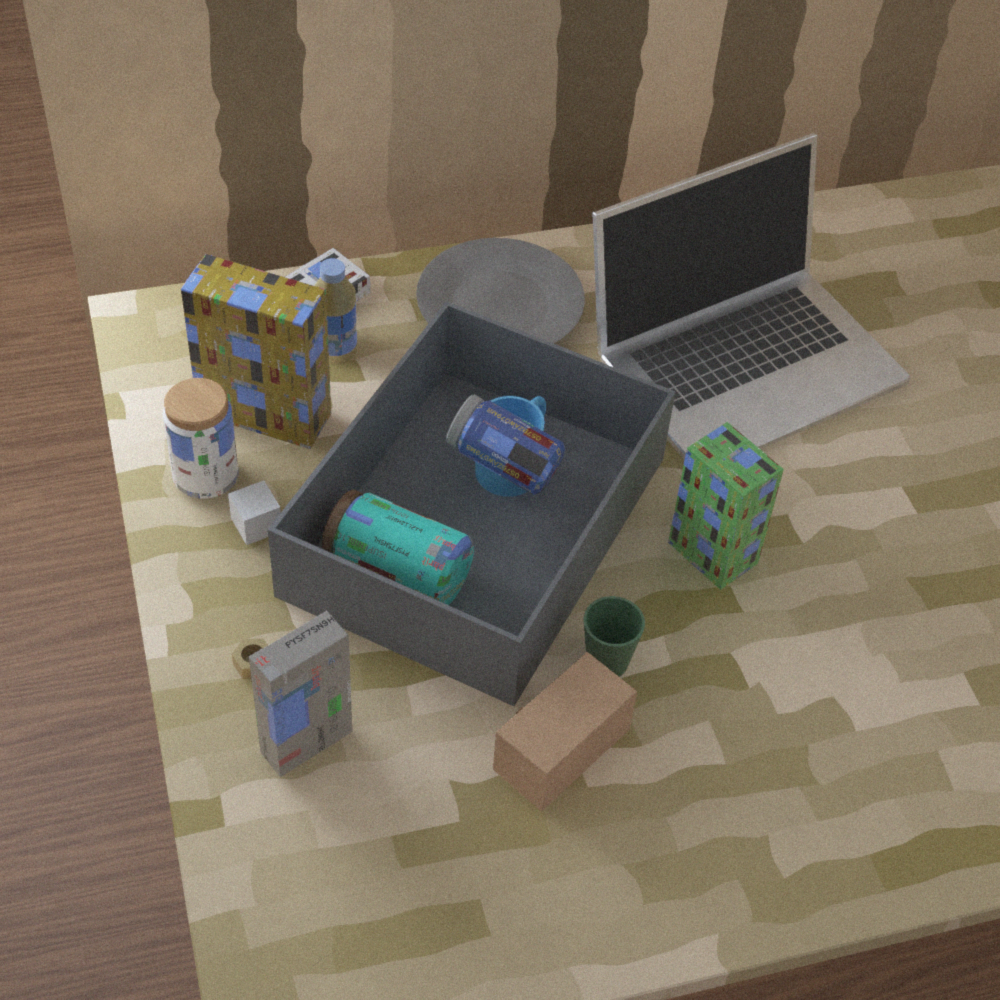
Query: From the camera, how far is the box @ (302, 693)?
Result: ~1.65 m
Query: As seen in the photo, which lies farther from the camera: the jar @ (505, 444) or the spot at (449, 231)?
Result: The spot at (449, 231)
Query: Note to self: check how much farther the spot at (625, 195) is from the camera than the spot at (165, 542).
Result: ~0.50 m
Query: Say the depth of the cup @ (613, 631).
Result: ~1.84 m
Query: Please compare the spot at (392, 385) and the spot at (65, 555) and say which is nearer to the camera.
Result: The spot at (392, 385)
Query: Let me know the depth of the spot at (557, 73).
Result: ~2.22 m
